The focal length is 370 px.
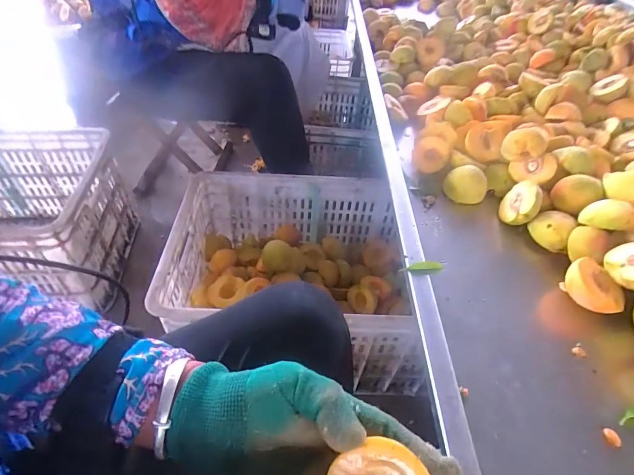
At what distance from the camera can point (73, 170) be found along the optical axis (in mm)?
905

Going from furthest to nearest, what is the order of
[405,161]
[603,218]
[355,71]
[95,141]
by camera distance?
[355,71] → [95,141] → [405,161] → [603,218]

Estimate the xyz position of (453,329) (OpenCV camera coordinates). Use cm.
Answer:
(14.7, 9.9, 39.8)

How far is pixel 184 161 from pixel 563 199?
38.02 inches

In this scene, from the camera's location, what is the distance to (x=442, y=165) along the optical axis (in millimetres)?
588

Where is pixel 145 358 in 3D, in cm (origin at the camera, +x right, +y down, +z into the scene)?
(-11.2, 7.9, 24.2)

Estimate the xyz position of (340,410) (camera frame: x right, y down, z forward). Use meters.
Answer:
(0.013, 0.095, 0.204)

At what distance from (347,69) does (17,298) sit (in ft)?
4.10

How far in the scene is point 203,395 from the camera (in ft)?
0.74

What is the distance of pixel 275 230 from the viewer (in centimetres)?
87.3

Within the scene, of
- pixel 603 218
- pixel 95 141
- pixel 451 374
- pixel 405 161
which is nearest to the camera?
pixel 451 374

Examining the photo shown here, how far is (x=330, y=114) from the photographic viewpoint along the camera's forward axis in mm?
1252

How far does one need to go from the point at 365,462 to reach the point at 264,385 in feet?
0.22

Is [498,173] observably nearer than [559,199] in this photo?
No

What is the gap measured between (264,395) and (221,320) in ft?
0.50

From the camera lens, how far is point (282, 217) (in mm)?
853

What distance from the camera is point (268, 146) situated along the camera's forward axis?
105.3 centimetres

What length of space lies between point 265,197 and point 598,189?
0.58 metres

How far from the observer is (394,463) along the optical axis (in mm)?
202

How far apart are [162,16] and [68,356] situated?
2.420ft

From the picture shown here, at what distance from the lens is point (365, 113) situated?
1.20m

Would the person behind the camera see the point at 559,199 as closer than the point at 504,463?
No

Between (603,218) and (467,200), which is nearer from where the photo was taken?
(603,218)
